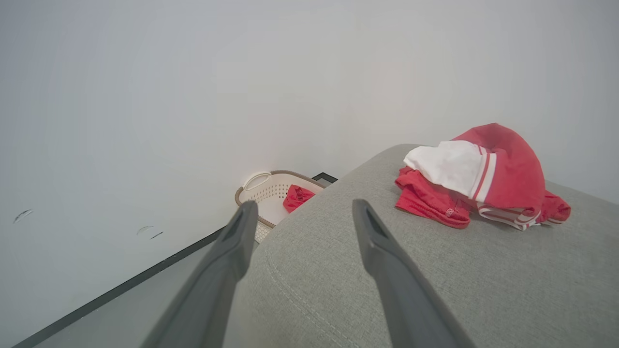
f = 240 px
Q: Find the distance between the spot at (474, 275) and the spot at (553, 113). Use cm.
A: 52.8 centimetres
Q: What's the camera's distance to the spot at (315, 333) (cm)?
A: 21.5 centimetres
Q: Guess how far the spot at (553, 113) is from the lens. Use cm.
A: 50.8 centimetres
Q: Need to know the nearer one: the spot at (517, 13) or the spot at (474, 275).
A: the spot at (474, 275)
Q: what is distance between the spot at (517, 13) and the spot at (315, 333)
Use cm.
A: 71.6 centimetres
